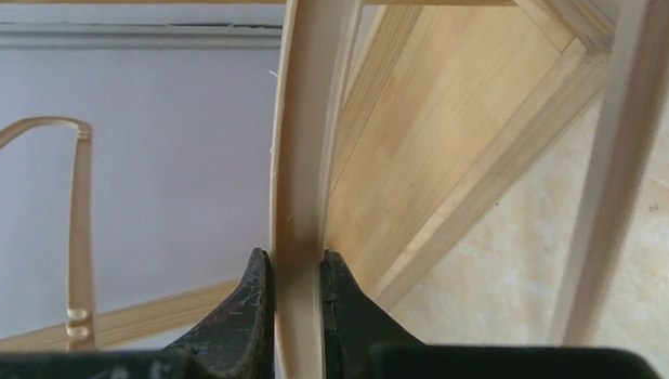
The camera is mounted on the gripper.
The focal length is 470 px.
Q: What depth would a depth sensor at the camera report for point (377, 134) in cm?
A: Approximately 63.4 centimetres.
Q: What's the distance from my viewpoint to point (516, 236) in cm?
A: Approximately 44.4 centimetres.
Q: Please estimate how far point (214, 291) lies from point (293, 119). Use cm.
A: Approximately 62.7 centimetres.
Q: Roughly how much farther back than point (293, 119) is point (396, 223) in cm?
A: Approximately 50.2 centimetres.
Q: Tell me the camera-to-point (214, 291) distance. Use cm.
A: Approximately 69.6 centimetres.
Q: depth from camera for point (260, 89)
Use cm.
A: Approximately 82.0 centimetres.
